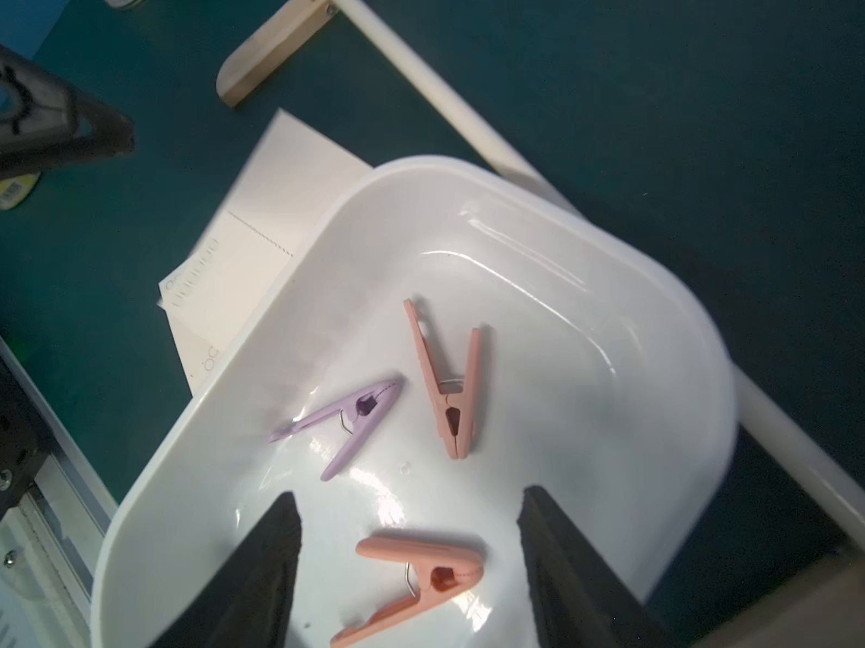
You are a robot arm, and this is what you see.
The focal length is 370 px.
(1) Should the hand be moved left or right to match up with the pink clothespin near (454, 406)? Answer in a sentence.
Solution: In this image, the pink clothespin near (454, 406) sits on the gripper's right.
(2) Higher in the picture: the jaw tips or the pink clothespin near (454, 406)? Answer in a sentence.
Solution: In the picture, the pink clothespin near (454, 406) appears higher than the jaw tips.
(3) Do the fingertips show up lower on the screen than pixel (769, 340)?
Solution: Yes.
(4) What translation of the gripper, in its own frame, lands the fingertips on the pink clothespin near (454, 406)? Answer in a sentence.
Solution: The hand-frame displacement from the fingertips to the pink clothespin near (454, 406) is 2.5 cm right, 3.7 cm down and 8.4 cm forward.
